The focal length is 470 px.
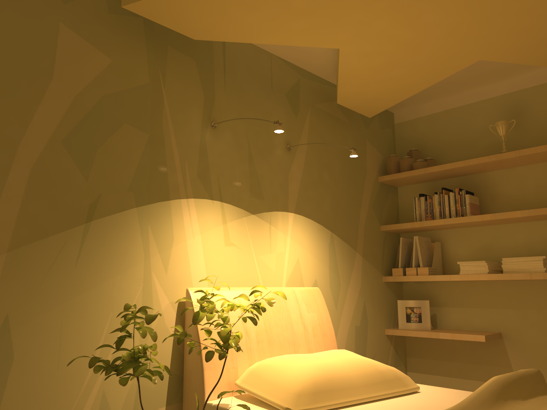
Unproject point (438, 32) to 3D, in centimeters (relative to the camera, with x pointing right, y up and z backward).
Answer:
(83, 87, -239)

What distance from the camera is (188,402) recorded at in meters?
2.22

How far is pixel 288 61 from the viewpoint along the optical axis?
3207 mm

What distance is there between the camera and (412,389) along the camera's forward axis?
2.28 m

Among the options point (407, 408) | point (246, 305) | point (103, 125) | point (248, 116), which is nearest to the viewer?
point (407, 408)

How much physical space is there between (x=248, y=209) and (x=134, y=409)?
3.93 feet

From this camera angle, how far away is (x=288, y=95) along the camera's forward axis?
316cm

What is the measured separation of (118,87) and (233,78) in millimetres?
769

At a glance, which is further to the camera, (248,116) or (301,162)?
(301,162)

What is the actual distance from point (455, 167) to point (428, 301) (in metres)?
1.02

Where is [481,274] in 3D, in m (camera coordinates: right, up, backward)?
(1.40, -0.47, -3.20)

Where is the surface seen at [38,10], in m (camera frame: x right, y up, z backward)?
(-1.01, 0.83, -2.03)

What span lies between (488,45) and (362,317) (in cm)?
197

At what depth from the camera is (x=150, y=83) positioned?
7.86ft

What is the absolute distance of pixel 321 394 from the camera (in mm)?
1981

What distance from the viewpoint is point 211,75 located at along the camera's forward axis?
8.84 ft

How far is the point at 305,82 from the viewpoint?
3313mm

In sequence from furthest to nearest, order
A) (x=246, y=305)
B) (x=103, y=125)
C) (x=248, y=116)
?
(x=248, y=116) → (x=246, y=305) → (x=103, y=125)

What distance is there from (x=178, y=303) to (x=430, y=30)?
6.07ft

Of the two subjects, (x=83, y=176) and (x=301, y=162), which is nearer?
(x=83, y=176)

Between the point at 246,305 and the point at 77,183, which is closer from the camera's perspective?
the point at 77,183

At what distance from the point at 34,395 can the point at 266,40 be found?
1.93 meters

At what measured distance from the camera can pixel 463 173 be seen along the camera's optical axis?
3.57 meters
